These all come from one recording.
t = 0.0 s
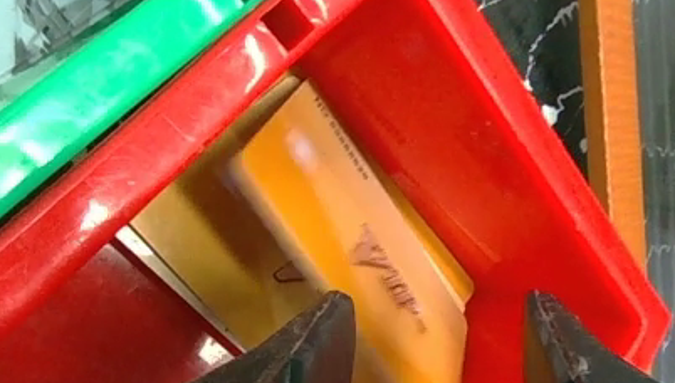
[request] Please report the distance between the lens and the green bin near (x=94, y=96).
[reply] Around 11.2 centimetres.
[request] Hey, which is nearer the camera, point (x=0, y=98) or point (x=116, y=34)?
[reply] Point (x=116, y=34) is closest.
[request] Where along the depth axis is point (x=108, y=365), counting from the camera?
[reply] Somewhere near 18.6 centimetres.
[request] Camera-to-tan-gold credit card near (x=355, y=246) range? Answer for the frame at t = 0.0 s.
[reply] About 18.0 centimetres.
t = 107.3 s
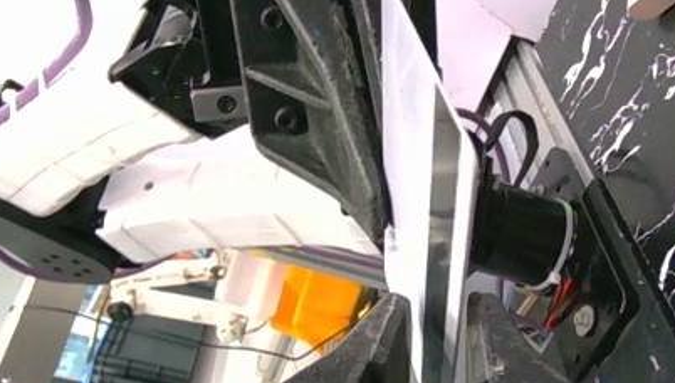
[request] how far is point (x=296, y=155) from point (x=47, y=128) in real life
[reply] 26.7 centimetres
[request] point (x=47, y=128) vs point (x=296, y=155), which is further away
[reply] Point (x=47, y=128) is farther.
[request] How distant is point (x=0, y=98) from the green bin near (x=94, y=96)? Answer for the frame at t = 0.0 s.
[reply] That's roughly 6.6 centimetres.
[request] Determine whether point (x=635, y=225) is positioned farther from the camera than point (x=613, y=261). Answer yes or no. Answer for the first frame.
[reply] yes
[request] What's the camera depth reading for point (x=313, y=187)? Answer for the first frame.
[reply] Maybe 17.6 centimetres.
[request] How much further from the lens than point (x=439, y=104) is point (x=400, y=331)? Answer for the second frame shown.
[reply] It's 2.3 centimetres farther away.
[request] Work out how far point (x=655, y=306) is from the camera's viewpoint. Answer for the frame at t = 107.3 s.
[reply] It's about 36.5 centimetres away.
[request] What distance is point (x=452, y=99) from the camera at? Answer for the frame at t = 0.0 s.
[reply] Estimated at 15.3 centimetres.
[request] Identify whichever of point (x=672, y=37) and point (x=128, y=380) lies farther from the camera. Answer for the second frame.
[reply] Farther: point (x=128, y=380)
